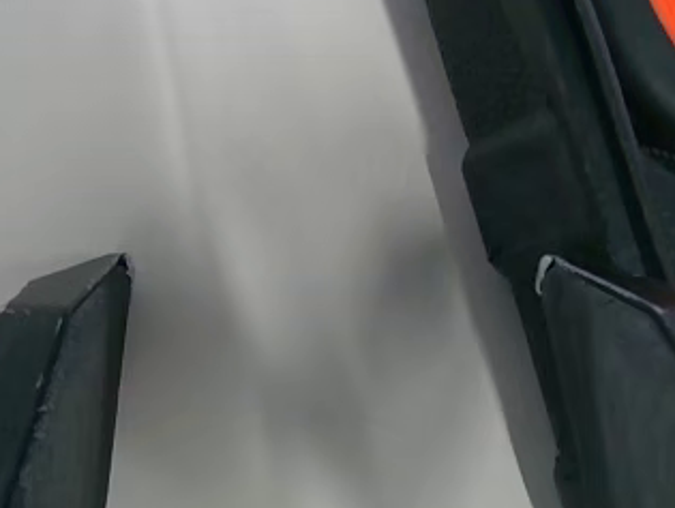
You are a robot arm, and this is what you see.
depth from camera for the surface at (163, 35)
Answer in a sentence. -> From the look of it, the surface at (163, 35) is 11.1 centimeters from the camera.
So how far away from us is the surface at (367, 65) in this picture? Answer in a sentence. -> From where the picture was taken, the surface at (367, 65) is about 12.3 centimeters away.
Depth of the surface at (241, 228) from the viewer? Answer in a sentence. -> The photo places the surface at (241, 228) at a depth of 11.1 centimeters.
